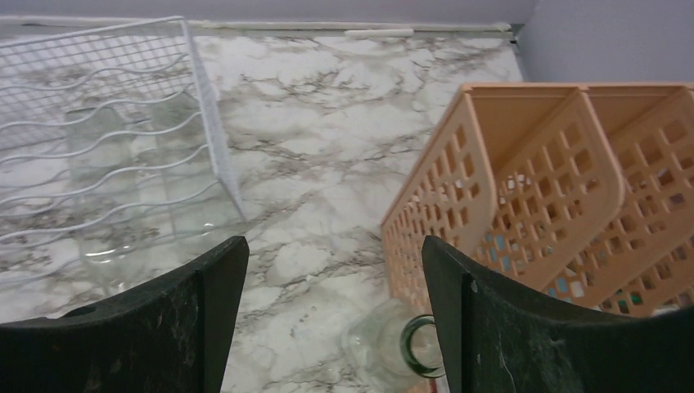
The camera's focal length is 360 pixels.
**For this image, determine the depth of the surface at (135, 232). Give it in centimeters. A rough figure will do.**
43

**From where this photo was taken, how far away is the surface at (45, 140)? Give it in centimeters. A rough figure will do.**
46

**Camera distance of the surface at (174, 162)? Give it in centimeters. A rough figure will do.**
47

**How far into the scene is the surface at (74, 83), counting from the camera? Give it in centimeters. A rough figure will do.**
50

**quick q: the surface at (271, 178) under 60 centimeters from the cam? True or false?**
true

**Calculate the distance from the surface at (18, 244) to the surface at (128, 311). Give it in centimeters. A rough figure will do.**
48

